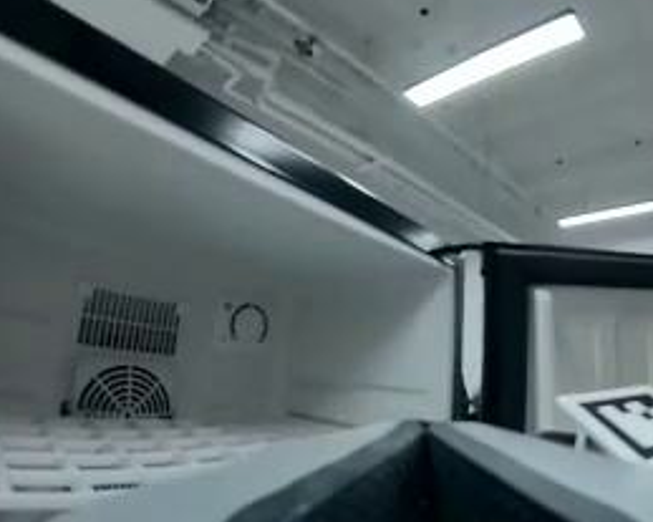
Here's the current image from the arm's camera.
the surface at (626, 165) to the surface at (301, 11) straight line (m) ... 3.9
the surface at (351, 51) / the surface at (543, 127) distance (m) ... 2.1
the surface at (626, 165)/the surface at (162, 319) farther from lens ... surface at (626, 165)
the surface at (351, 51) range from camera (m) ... 3.0
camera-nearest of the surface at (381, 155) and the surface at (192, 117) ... surface at (192, 117)
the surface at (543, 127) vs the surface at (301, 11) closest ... surface at (301, 11)
